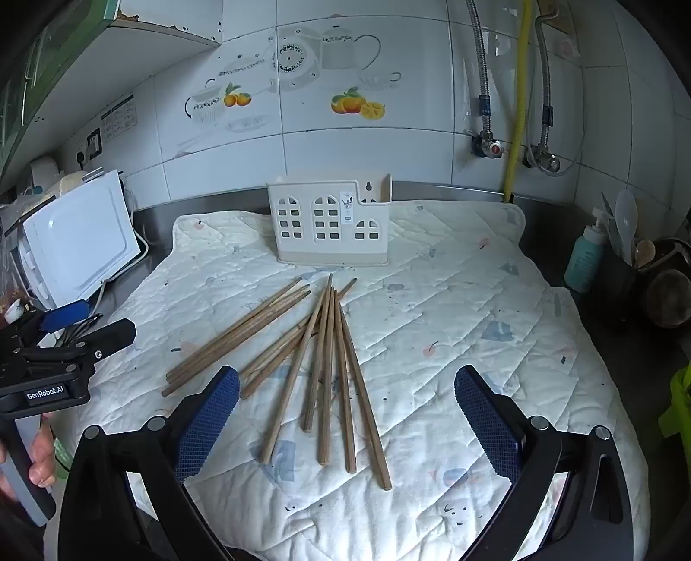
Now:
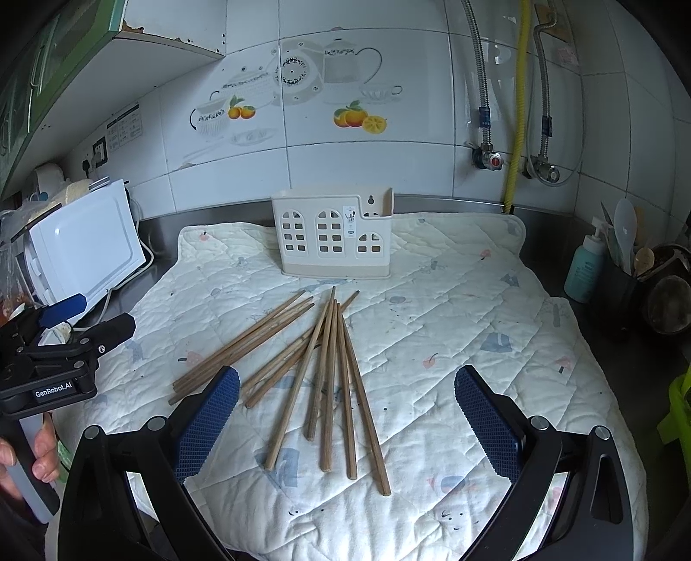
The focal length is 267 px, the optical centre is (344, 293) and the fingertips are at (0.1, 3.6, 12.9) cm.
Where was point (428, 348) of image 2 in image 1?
[428, 336]
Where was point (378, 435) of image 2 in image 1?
[377, 427]
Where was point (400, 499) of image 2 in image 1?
[401, 493]
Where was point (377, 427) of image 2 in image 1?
[376, 418]
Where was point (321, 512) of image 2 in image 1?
[319, 508]
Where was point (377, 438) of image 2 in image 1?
[377, 429]
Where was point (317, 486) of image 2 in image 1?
[315, 480]
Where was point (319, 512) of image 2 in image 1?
[317, 507]
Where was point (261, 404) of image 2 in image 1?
[256, 394]
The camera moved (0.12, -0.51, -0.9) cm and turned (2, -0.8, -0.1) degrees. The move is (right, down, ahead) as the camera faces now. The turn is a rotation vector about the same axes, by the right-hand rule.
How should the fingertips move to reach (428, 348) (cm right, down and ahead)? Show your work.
In image 1: (428, 336)
Lens distortion: small
Corrected for the turn = (428, 336) rotated by (-2, 0.8, 0.1) degrees = (433, 346)
Disparity in x = 433 − 428 = 5 px, too small to triangulate
Depth by eye ≈ 29.7 cm
Right of the camera ≈ 9.8 cm
Down from the camera ≈ 6.5 cm
From the fingertips = (right, down, depth) − fingertips = (9.8, 6.5, 29.7) − (0.1, 3.6, 12.9) = (9.7, 2.9, 16.8) cm
Would the fingertips close on that exact spot? no
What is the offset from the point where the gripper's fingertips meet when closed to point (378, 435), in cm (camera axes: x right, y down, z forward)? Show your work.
In image 1: (377, 427)
Lens distortion: too large to triangulate
Depth by eye ≈ 21.1 cm
Right of the camera ≈ 3.0 cm
Down from the camera ≈ 12.6 cm
From the fingertips = (right, down, depth) − fingertips = (3.0, 12.6, 21.1) − (0.1, 3.6, 12.9) = (2.9, 9.0, 8.2) cm
Would the fingertips close on that exact spot? no
